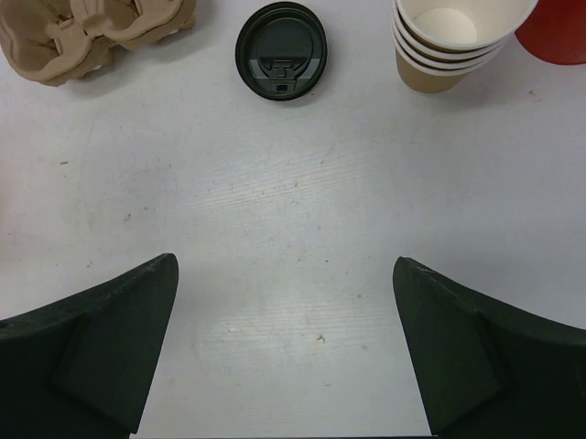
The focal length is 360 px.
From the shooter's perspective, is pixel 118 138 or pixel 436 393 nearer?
pixel 436 393

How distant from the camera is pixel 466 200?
347 millimetres

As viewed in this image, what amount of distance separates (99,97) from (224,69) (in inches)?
6.43

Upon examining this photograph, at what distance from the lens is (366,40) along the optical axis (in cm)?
36.5

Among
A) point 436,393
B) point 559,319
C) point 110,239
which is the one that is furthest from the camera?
point 110,239

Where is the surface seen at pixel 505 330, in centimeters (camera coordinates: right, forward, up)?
(4.4, 7.4, -2.3)

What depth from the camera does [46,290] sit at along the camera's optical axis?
454mm

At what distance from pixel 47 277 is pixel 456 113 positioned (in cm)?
51.3

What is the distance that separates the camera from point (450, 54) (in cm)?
24.3

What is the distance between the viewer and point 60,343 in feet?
0.239

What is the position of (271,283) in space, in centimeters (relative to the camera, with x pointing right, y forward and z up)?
(-2.1, 39.1, -7.0)

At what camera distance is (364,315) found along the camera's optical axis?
1.215 feet

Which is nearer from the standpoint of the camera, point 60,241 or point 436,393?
point 436,393

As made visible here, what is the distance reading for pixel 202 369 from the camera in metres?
0.410

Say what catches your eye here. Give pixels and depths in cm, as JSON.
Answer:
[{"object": "round black plastic lid", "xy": [282, 50], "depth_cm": 36.6}]

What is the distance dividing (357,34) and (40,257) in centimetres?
46.3

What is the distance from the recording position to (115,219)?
1.412 ft

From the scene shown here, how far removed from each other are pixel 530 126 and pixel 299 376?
13.32 inches
